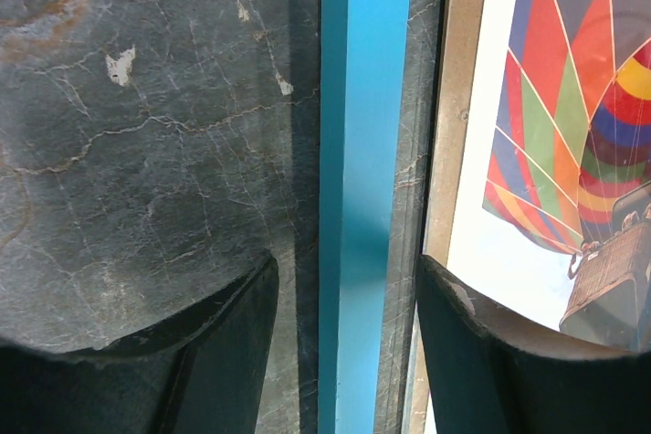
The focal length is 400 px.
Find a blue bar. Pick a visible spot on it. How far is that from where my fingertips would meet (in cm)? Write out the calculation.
Where the fingertips would meet: at (344, 265), depth ≈ 14.9 cm
Blue bar: at (363, 20), depth ≈ 11.5 cm
Ahead = object depth - fingertip depth = 11.5 - 14.9 = -3.4 cm
Right of the fingertips ≈ 0.6 cm
Down from the fingertips ≈ -7.6 cm
Distance = √(ahead² + right² + down²) = √((-3.4)² + 0.6² + (-7.6)²) = 8.3 cm
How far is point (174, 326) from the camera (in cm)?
8.4
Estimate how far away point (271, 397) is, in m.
0.17
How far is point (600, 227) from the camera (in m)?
0.24
